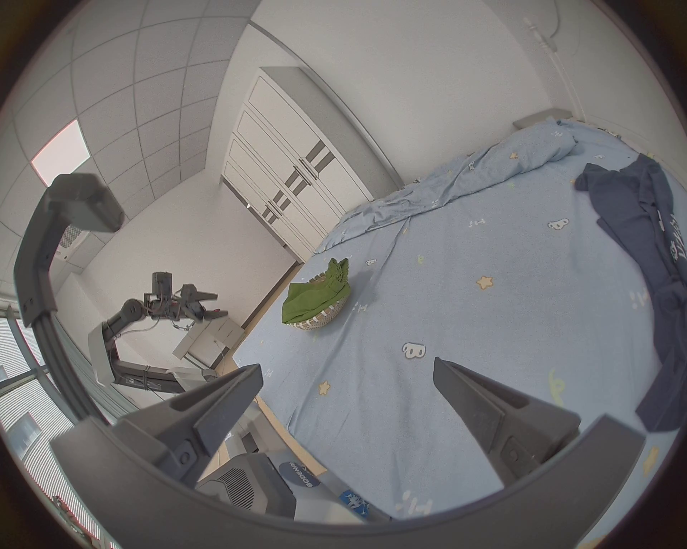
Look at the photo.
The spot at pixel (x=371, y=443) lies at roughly 24 centimeters from the camera.
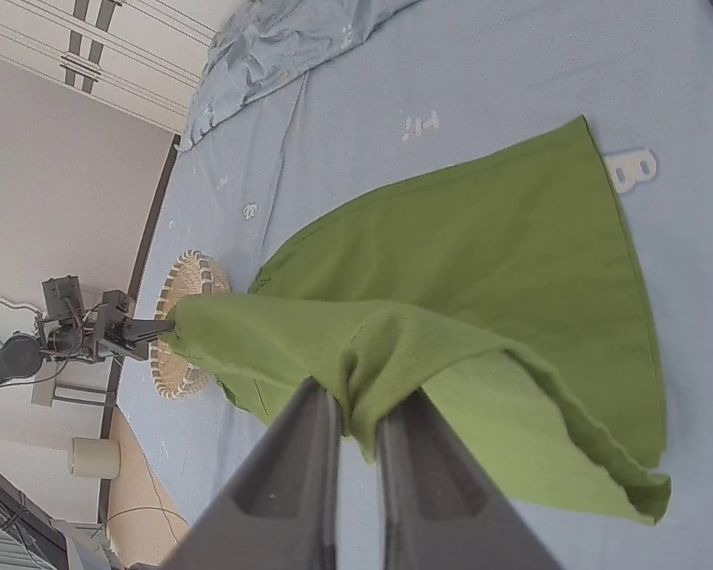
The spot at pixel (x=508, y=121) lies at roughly 32 centimeters from the camera.
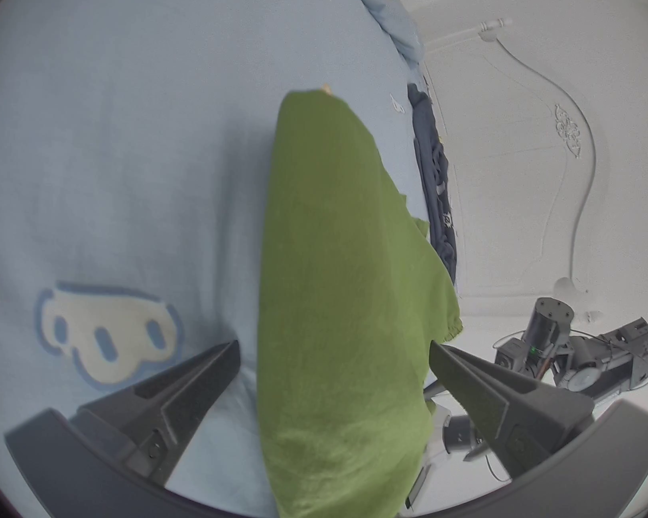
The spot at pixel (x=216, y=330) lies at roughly 8 centimeters from the camera.
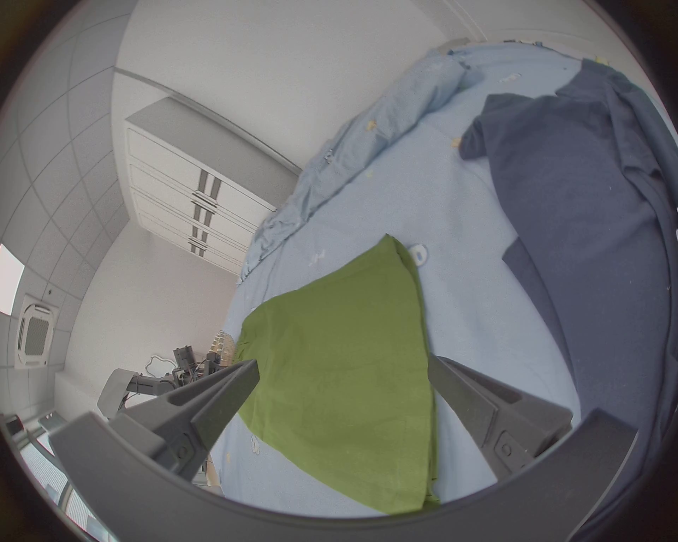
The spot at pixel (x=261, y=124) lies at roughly 117 centimeters from the camera.
